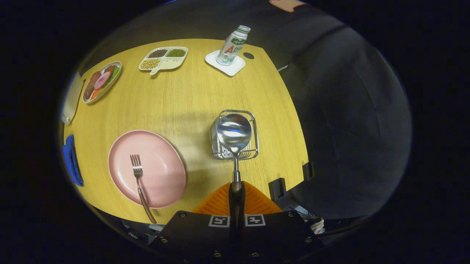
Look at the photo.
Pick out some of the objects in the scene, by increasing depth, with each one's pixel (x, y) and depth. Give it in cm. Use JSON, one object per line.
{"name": "pink plate", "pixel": [162, 181], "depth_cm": 21.5}
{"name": "white divided tray", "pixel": [166, 62], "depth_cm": 27.0}
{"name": "white square plate", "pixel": [238, 63], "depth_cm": 39.2}

